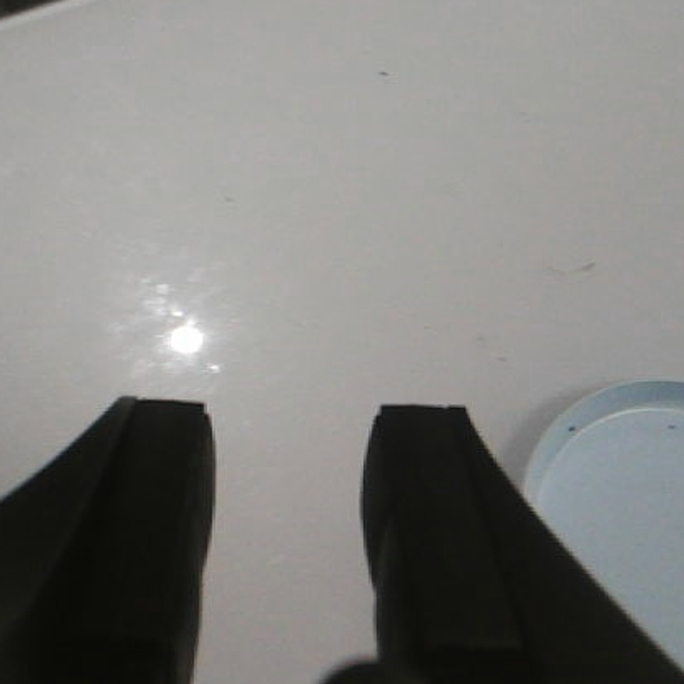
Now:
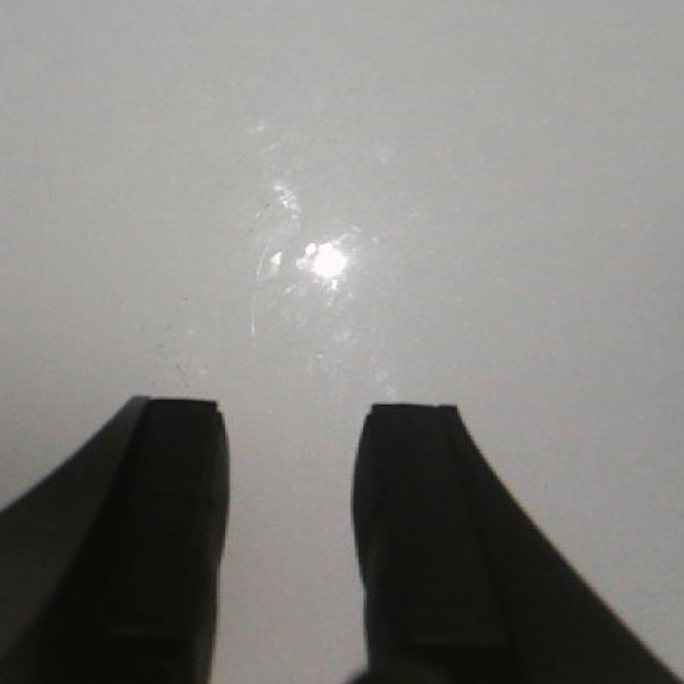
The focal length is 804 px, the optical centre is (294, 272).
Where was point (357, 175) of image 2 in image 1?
hidden
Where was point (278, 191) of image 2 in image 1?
hidden
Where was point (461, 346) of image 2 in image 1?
[291, 641]
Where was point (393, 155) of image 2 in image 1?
hidden
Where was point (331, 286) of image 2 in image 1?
hidden
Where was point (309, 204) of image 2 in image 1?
hidden
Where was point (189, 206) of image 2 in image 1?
hidden
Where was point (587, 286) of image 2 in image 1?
hidden
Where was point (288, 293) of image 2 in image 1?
hidden
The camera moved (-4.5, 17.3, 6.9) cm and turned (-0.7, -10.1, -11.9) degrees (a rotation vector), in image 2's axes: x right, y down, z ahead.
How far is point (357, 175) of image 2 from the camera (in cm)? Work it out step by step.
In image 1: hidden, so can't triangulate
Depth ≈ 45.4 cm
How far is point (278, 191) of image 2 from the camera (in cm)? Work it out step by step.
In image 1: hidden, so can't triangulate
Depth ≈ 45.8 cm
